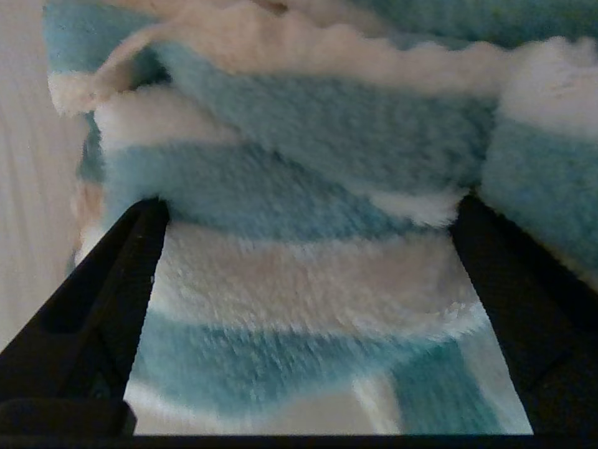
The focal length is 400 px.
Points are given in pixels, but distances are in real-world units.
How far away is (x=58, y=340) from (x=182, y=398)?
0.220 ft

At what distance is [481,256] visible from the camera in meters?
0.099

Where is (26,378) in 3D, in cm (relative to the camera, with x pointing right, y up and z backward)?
(-4.6, -2.6, -6.4)

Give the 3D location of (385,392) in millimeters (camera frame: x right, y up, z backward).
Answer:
(29, -57, -137)

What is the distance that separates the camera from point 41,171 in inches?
6.64

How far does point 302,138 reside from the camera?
10.7 cm

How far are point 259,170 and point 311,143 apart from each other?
0.64 inches

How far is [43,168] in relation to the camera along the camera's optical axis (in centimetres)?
16.9

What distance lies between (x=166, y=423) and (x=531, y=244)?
0.130 meters

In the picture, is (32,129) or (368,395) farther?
(32,129)

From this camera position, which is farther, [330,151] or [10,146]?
[10,146]

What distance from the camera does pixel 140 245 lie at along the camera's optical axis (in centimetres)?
10.1

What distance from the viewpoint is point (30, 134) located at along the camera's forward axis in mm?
168

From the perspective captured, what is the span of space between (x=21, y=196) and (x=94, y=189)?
0.039 metres

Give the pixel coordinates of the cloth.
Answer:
[313,281]

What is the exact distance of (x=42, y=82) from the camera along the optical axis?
16.7cm

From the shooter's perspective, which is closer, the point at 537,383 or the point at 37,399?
the point at 37,399

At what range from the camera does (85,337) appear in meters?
0.071
